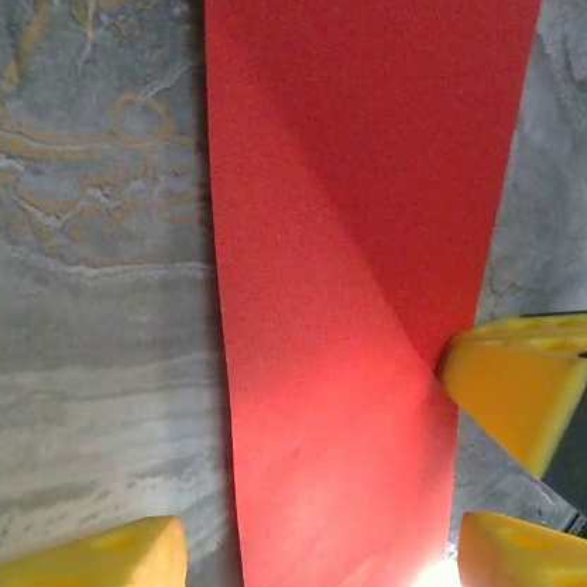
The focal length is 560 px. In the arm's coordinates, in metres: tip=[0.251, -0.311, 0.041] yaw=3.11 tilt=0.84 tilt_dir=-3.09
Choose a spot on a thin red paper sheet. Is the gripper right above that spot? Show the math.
Thin red paper sheet: at (363, 116)
Where the gripper would land: (216, 478)
Gap right in the picture ≈ 0.038 m
Gap up in the picture ≈ 0.067 m
Picture right, in the arm's axes = (cos(yaw), sin(yaw)) = (cos(3.11), sin(3.11)) = (-1.000, 0.032)
Picture up, in the arm's axes = (-sin(yaw), cos(yaw)) = (-0.032, -1.000)
Move = gap right × picture right + gap up × picture up = 0.038 × (-1.000, 0.032) + 0.067 × (-0.032, -1.000) = (-0.040, -0.066) m
Goal = tip + move = (0.251, -0.311) + (-0.040, -0.066) = (0.211, -0.377) m
Distance to move = √((-0.040)² + (-0.066)²) = 0.077 m
Lined up (within 0.02 m)? 0.077 ≥ 0.02, so no
